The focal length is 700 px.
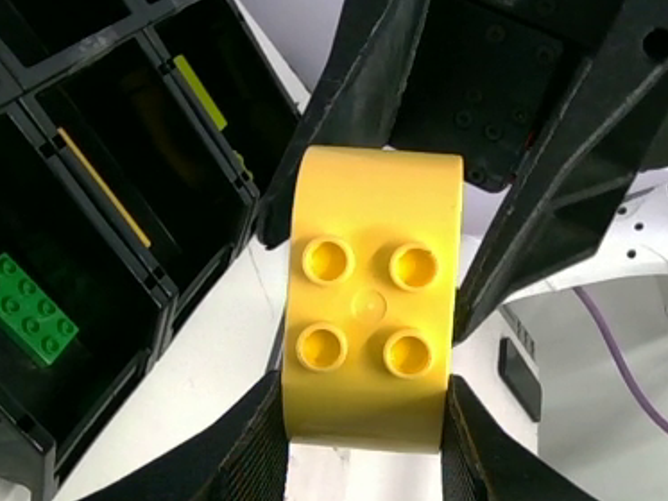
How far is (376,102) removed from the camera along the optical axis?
7.38 inches

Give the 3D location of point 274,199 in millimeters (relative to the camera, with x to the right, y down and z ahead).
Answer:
(-13, -11, 159)

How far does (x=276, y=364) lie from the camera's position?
2.003ft

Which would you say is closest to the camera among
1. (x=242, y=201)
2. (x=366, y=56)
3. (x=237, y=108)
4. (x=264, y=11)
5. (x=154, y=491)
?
(x=154, y=491)

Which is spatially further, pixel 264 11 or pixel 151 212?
pixel 264 11

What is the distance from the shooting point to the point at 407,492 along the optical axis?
74.8 centimetres

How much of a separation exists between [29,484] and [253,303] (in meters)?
0.27

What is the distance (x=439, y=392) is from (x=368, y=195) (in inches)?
1.54

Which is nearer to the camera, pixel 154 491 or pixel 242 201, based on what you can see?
pixel 154 491

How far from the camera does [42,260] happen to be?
1.422ft

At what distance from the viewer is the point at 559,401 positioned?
4.556ft

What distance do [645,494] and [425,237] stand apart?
172.7 cm

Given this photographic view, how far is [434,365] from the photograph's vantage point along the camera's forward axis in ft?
0.42

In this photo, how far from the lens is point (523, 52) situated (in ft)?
0.62

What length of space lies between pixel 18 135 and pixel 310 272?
299 millimetres

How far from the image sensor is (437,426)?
0.427ft

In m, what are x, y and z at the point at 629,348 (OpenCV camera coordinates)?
(0.542, 0.178, 1.235)
